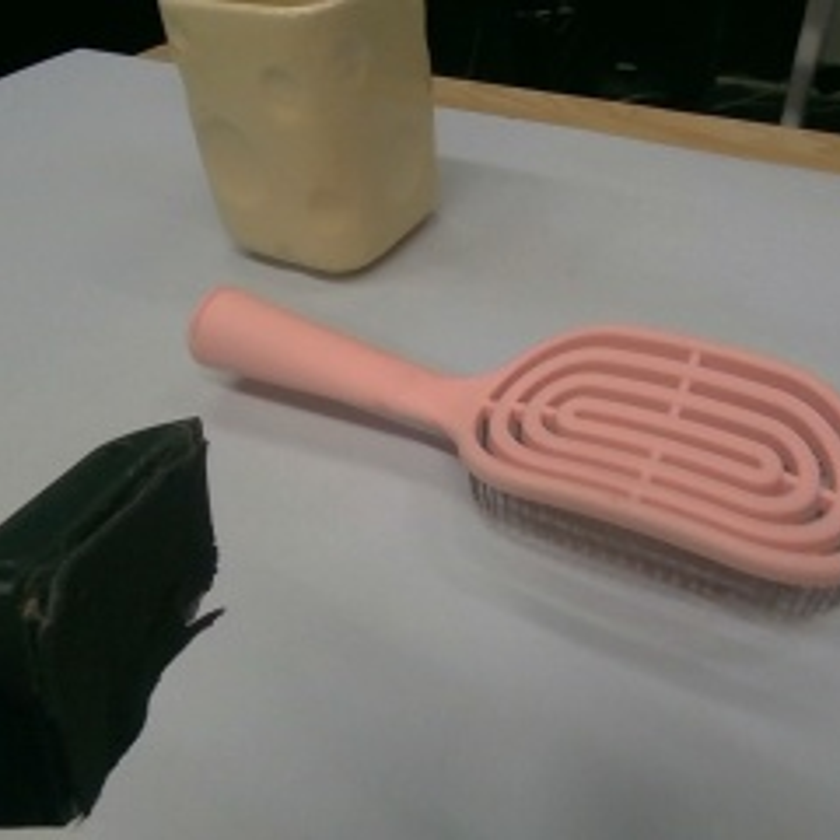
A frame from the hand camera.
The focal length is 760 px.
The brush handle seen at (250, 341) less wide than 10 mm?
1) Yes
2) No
2)
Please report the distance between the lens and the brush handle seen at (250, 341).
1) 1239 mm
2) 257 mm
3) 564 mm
2)
